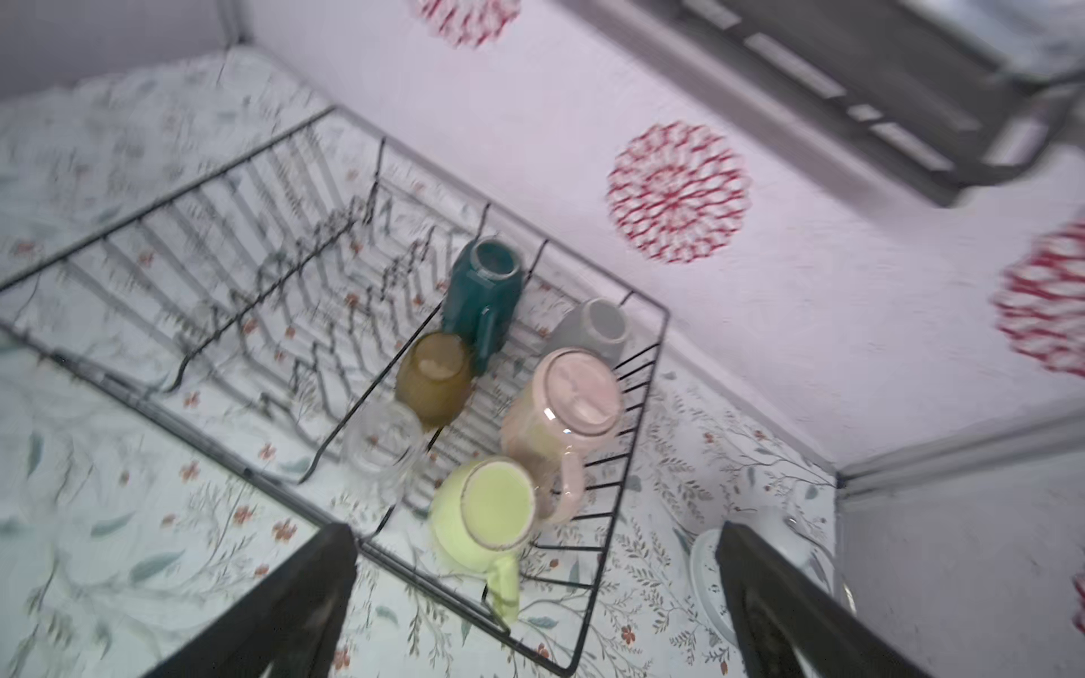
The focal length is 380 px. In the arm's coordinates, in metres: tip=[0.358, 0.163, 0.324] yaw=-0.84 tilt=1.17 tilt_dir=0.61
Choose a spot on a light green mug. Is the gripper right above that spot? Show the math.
Light green mug: at (484, 502)
Going straight down, the gripper lands at: (437, 631)
Offset right in the picture ≈ 0.012 m
Offset up in the picture ≈ 0.066 m
Picture right, in the arm's axes = (cos(yaw), sin(yaw)) = (cos(-0.84), sin(-0.84)) = (0.667, -0.745)
Picture up, in the arm's axes = (-sin(yaw), cos(yaw)) = (0.745, 0.667)
Move = offset right × picture right + offset up × picture up = 0.012 × (0.667, -0.745) + 0.066 × (0.745, 0.667) = (0.057, 0.035) m
Target = tip + move = (0.358, 0.163) + (0.057, 0.035) = (0.415, 0.198) m
Length of the move = √(0.057² + 0.035²) = 0.067 m
Lined up (within 0.02 m)? 0.067 ≥ 0.02, so no
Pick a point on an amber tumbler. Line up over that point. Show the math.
Amber tumbler: at (435, 370)
Going straight down, the gripper lands at: (437, 631)
Offset right in the picture ≈ -0.041 m
Offset up in the picture ≈ 0.168 m
Picture right, in the arm's axes = (cos(yaw), sin(yaw)) = (cos(-0.84), sin(-0.84)) = (0.667, -0.745)
Picture up, in the arm's axes = (-sin(yaw), cos(yaw)) = (0.745, 0.667)
Move = offset right × picture right + offset up × picture up = -0.041 × (0.667, -0.745) + 0.168 × (0.745, 0.667) = (0.098, 0.143) m
Target = tip + move = (0.358, 0.163) + (0.098, 0.143) = (0.456, 0.306) m
Length of the move = √(0.098² + 0.143²) = 0.173 m
Lined up before the move (within 0.02 m)? 0.173 ≥ 0.02, so no
